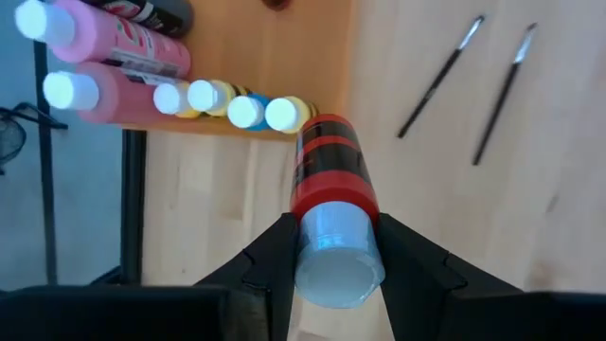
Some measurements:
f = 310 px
By my estimate, pixel <472, 99> is 0.31 m from the camera.
Seen from the camera, pixel <133, 90> lies at a depth of 0.26 m.
Between pixel <300, 227> and pixel <576, 188>, the greater distance from the camera belongs to pixel <576, 188>.
From pixel <169, 206> to pixel <576, 188> it is 0.47 m.
Between pixel <169, 206> and pixel <44, 260>, the more distant from the lens is pixel <44, 260>.
The camera sees pixel <527, 266> at a depth of 0.33 m.
Pixel <44, 260> and pixel <133, 90> sit about 1.96 m from each other.
